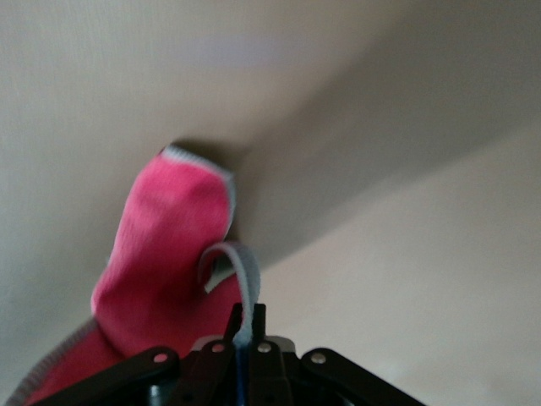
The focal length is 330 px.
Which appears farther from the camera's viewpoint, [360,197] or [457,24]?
[360,197]

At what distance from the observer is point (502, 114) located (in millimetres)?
169

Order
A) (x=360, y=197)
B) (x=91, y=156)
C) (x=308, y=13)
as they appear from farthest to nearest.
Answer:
(x=360, y=197) > (x=91, y=156) > (x=308, y=13)

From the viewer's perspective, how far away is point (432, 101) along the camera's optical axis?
0.163 meters

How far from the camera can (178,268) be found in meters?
0.202

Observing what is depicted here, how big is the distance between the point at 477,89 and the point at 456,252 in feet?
0.415

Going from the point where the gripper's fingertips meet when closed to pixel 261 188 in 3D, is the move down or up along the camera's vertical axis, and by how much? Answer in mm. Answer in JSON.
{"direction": "up", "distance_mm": 69}

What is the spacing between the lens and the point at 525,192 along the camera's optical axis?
20.3 cm

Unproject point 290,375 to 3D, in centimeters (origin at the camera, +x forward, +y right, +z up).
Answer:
(10.9, 0.6, -5.7)

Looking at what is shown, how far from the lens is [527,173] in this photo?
0.194 m

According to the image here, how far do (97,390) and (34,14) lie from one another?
0.147m

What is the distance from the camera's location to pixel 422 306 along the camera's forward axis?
0.934 ft

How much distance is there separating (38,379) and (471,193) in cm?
24.2

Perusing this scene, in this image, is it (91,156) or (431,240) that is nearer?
(91,156)

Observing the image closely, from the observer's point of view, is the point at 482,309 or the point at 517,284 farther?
the point at 482,309

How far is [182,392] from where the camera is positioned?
0.289 ft

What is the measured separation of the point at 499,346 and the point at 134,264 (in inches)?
14.53

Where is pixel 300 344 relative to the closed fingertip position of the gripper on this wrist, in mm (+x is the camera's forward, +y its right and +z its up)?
(160, 38, -79)

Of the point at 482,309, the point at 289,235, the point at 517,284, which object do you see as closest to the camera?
the point at 289,235

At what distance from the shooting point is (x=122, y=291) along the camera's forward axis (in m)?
0.188

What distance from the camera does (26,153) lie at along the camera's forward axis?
17.7 cm

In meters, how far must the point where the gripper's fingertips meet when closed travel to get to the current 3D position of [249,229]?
0.070

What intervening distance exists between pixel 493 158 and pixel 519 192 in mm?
38

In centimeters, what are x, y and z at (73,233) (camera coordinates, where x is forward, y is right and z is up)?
(21.8, -13.4, -2.0)

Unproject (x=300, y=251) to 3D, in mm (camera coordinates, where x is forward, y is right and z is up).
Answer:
(234, 20, -34)

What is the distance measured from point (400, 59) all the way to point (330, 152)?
0.056 metres

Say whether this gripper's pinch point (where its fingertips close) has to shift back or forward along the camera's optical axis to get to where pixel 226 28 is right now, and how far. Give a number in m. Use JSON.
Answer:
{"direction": "back", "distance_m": 0.024}
